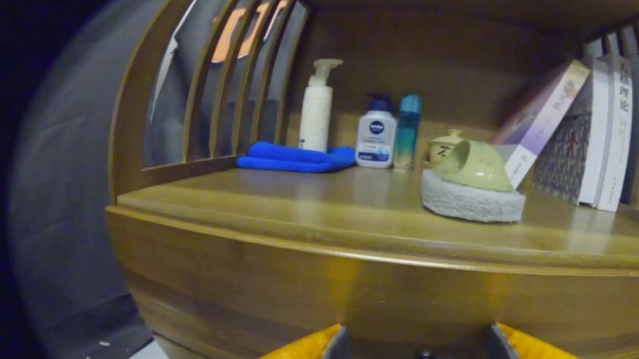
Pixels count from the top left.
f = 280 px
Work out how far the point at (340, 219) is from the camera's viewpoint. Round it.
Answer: Depth: 0.15 m.
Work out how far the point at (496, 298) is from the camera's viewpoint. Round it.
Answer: Depth: 0.10 m.
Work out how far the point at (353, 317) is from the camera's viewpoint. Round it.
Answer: Depth: 0.13 m.
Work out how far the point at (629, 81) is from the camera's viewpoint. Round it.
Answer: Depth: 0.17 m.
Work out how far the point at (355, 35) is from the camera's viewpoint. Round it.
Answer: Depth: 0.46 m.
